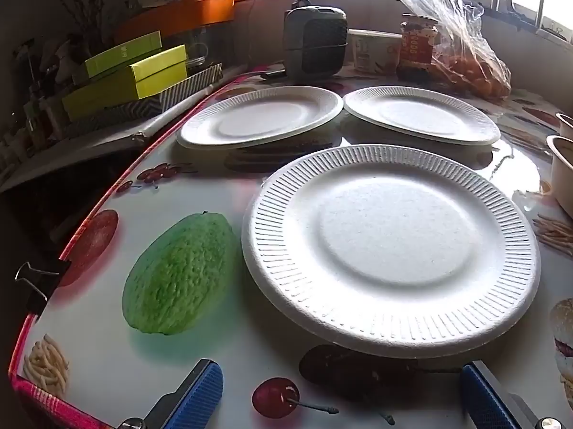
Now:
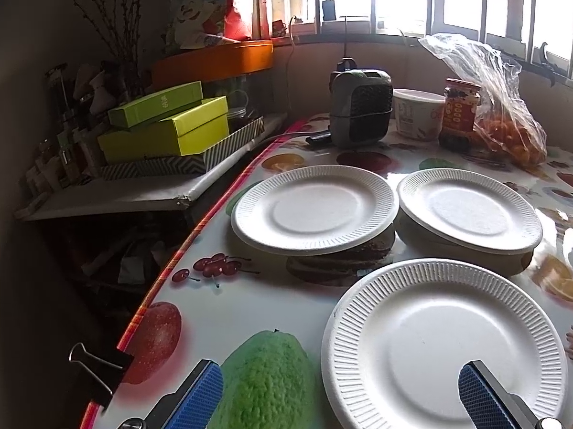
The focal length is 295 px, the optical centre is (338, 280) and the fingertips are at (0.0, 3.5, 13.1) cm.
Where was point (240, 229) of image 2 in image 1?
[184, 139]
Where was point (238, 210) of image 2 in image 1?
[185, 127]
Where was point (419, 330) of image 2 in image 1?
[357, 201]
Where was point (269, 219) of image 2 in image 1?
[214, 131]
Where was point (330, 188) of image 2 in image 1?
[277, 104]
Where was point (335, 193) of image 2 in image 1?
[281, 107]
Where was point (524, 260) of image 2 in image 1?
[480, 157]
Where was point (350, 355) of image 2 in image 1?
[275, 224]
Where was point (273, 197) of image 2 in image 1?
[221, 116]
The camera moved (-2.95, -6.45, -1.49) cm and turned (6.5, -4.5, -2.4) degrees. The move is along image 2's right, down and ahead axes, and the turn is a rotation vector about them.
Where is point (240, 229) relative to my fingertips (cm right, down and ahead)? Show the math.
Same point in image 1: (184, 139)
Lens distortion: too large to triangulate
Depth ≈ 26.8 cm
Right of the camera ≈ -9.3 cm
Down from the camera ≈ -4.9 cm
From the fingertips = (right, down, depth) − fingertips = (-9.3, -4.9, 26.8) − (0.0, 3.5, 13.1) = (-9.3, -8.4, 13.7) cm
Between the fingers? no
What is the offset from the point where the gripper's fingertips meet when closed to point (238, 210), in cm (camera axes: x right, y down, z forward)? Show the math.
Same point in image 1: (185, 127)
Lens distortion: too large to triangulate
Depth ≈ 29.5 cm
Right of the camera ≈ -10.6 cm
Down from the camera ≈ -7.5 cm
From the fingertips = (right, down, depth) − fingertips = (-10.6, -7.5, 29.5) − (0.0, 3.5, 13.1) = (-10.6, -11.0, 16.4) cm
Between the fingers? no
